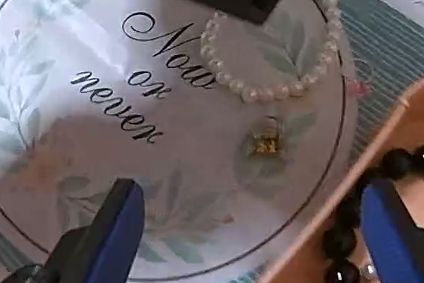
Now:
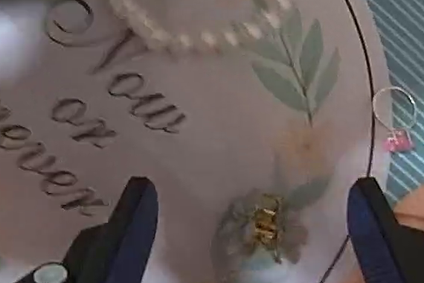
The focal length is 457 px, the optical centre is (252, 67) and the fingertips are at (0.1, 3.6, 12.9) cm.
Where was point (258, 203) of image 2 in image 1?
[267, 132]
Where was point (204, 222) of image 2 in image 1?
[229, 146]
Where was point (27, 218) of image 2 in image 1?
[108, 148]
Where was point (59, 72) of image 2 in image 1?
[134, 56]
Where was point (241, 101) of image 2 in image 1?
[252, 69]
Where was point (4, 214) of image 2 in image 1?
[90, 146]
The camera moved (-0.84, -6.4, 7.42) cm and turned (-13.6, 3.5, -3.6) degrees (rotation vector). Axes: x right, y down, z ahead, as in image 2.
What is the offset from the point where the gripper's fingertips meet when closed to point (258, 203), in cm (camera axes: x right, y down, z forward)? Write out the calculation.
Match in image 1: (267, 132)
Lens distortion: small
Corrected for the turn = (267, 132) rotated by (13.6, -3.5, 3.6) degrees = (238, 23)
Shift in y = 23 - 203 = -180 px
Pixels from centre = 23 - 67 = -44 px
Depth = (focal length × move down - pixels from centre × move ahead) / shift = (457 × (-6.4) - (-44) × 7.42) / (-180) = (-2924.8 - (-326.48)) / (-180) = -2598.32 / (-180) = 14.4 cm
Right of the camera = (x - centre x) × depth / focal length = (258 - 252) × 14.4 / 457 = 0.2 cm
Down from the camera = (y - centre y) × depth / focal length = (203 - 67) × 14.4 / 457 = 4.3 cm
Offset = (right, down, depth) - fingertips = (0.2, 4.3, 14.4) - (0.1, 3.6, 12.9) = (0.1, 0.7, 1.5) cm
Between the fingers? maybe
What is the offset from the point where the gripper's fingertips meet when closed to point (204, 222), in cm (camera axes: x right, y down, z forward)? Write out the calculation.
Match in image 1: (229, 146)
Lens distortion: small
Corrected for the turn = (229, 146) rotated by (13.6, -3.5, 3.6) degrees = (200, 34)
Shift in y = 34 - 222 = -188 px
Pixels from centre = 34 - 67 = -33 px
Depth = (focal length × move down - pixels from centre × move ahead) / shift = (457 × (-6.4) - (-33) × 7.42) / (-188) = (-2924.8 - (-244.86)) / (-188) = -2679.94 / (-188) = 14.3 cm
Right of the camera ≈ -1.6 cm
Down from the camera ≈ 5.1 cm
Offset = (right, down, depth) - fingertips = (-1.6, 5.1, 14.3) - (0.1, 3.6, 12.9) = (-1.7, 1.5, 1.4) cm
Between the fingers? maybe
